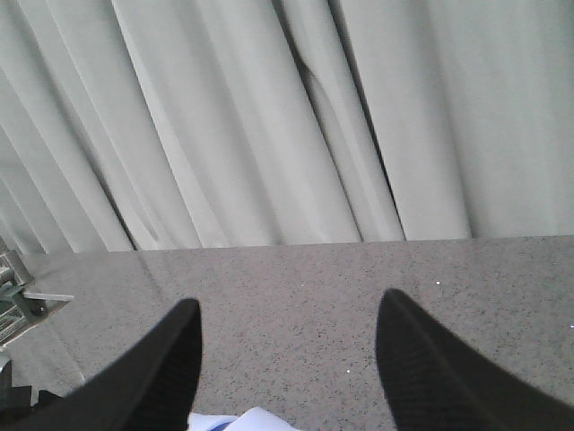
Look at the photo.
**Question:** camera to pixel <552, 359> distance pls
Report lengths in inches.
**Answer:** 15.9 in.

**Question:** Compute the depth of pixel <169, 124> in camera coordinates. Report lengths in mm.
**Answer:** 783 mm.

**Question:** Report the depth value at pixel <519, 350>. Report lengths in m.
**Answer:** 0.425 m.

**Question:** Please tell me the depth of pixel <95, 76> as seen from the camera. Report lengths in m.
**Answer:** 0.820 m.

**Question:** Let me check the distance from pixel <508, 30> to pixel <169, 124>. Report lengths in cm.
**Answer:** 54.3 cm.

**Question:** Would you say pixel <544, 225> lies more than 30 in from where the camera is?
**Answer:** No.

